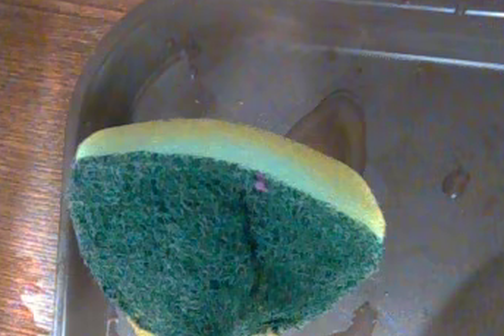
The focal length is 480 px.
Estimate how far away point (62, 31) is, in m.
0.15
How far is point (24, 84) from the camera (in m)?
0.16
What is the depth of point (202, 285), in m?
0.08
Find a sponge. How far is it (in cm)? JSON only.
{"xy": [229, 222], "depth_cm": 7.7}
